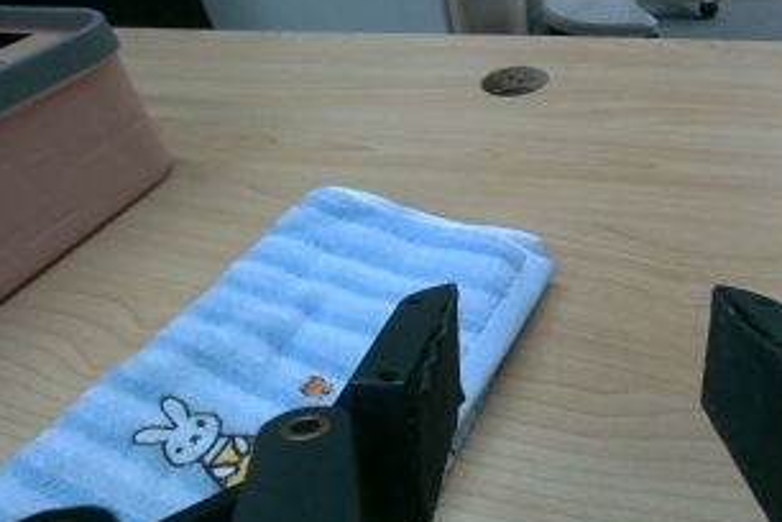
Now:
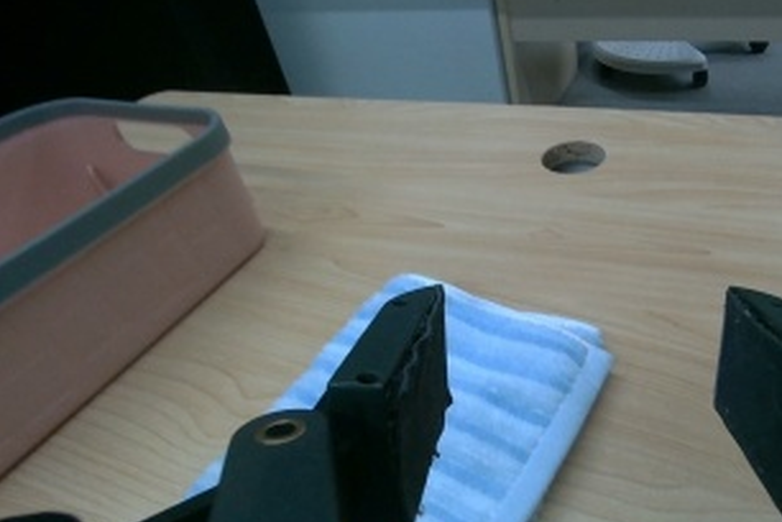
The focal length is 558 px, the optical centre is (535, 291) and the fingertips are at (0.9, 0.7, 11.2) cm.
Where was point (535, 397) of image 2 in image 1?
[468, 303]
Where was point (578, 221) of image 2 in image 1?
[519, 140]
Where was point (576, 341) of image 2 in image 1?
[513, 246]
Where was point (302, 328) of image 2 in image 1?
[211, 254]
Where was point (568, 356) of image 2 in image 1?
[504, 261]
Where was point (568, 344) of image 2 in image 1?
[504, 249]
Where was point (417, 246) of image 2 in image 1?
[344, 169]
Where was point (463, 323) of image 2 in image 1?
[389, 235]
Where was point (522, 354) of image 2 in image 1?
[454, 261]
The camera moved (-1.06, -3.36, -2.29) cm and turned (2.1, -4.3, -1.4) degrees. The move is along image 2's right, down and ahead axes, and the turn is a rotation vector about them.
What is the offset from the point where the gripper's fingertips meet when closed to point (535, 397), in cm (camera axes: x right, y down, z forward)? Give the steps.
Match in image 1: (468, 303)
Lens distortion: small
Corrected for the turn = (468, 303) rotated by (-2.1, 4.3, 1.4) degrees = (510, 322)
Shift in y = 322 - 397 = -75 px
Pixels from centre = 322 - 291 = 31 px
Depth = (focal length * move down - pixels from centre * move ahead) / shift = (558 * (-3.36) - 31 * (-2.29)) / (-75) = (-1874.88 - (-70.99)) / (-75) = -1803.89 / (-75) = 24.1 cm
Right of the camera = (x - centre x) * depth / focal length = (535 - 535) * 24.1 / 558 = 0.0 cm
Down from the camera = (y - centre y) * depth / focal length = (397 - 291) * 24.1 / 558 = 4.6 cm
From the fingertips = (right, down, depth) - fingertips = (0.0, 4.6, 24.1) - (0.9, 0.7, 11.2) = (-0.9, 3.9, 12.9) cm
Between the fingers? no
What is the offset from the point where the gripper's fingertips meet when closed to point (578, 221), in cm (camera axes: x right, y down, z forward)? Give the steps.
Match in image 1: (519, 140)
Lens distortion: small
Corrected for the turn = (519, 140) rotated by (-2.1, 4.3, 1.4) degrees = (564, 162)
Shift in y = 162 - 221 = -59 px
Pixels from centre = 162 - 291 = -129 px
Depth = (focal length * move down - pixels from centre * move ahead) / shift = (558 * (-3.36) - (-129) * (-2.29)) / (-59) = (-1874.88 - 295.41) / (-59) = -2170.29 / (-59) = 36.8 cm
Right of the camera = (x - centre x) * depth / focal length = (578 - 535) * 36.8 / 558 = 2.8 cm
Down from the camera = (y - centre y) * depth / focal length = (221 - 291) * 36.8 / 558 = -4.6 cm
From the fingertips = (right, down, depth) - fingertips = (2.8, -4.6, 36.8) - (0.9, 0.7, 11.2) = (1.9, -5.3, 25.6) cm
Between the fingers? no
